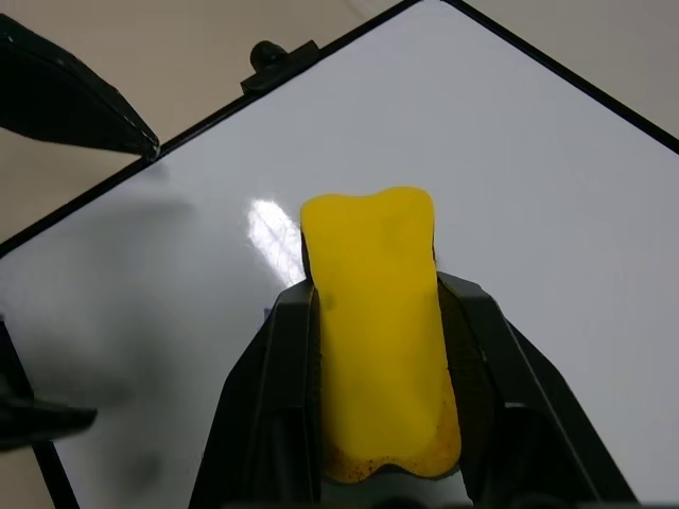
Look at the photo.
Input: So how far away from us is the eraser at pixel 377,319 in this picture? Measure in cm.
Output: about 9.0 cm
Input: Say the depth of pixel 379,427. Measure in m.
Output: about 0.082 m
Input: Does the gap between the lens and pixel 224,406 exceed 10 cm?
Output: no
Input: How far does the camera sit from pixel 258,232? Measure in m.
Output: about 0.128 m
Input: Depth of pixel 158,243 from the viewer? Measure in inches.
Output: about 5.0 in
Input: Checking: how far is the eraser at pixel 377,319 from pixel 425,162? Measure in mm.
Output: about 67 mm
